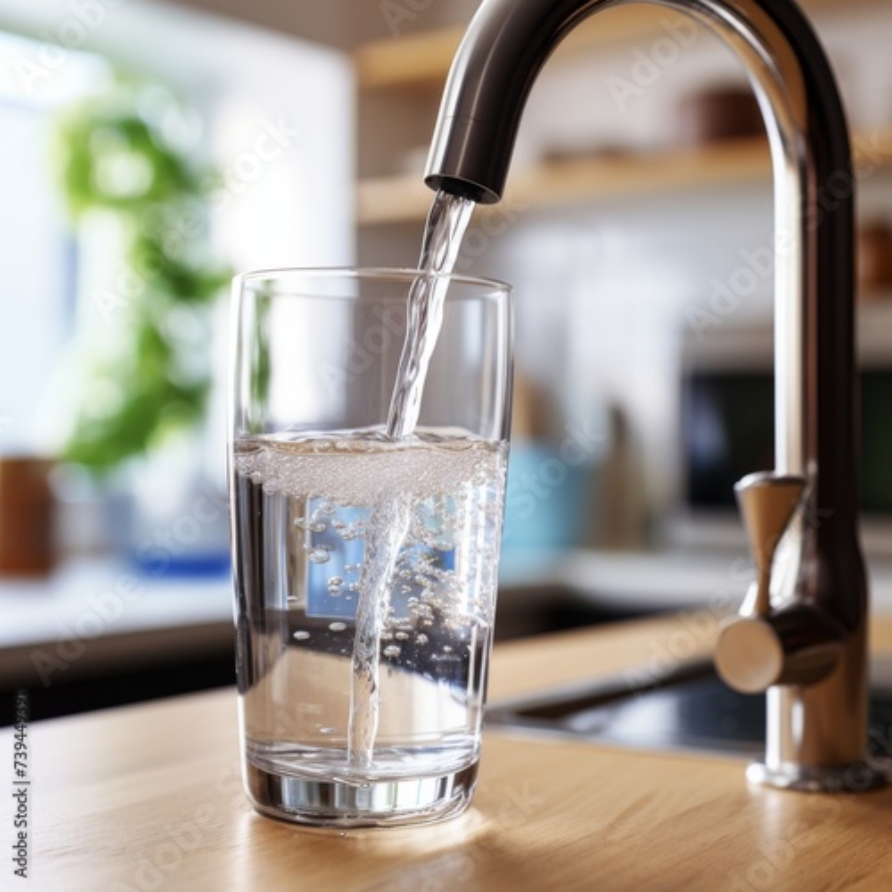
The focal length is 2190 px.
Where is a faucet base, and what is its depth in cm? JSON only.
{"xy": [817, 776], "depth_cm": 71.0}
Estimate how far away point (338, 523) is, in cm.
62.4
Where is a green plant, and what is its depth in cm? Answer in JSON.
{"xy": [154, 275], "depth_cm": 236.5}
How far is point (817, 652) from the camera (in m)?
0.707
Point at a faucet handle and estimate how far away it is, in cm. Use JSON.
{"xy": [766, 523], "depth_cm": 70.5}
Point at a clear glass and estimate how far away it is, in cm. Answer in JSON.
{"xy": [364, 543], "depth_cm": 62.4}
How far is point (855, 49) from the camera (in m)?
2.286
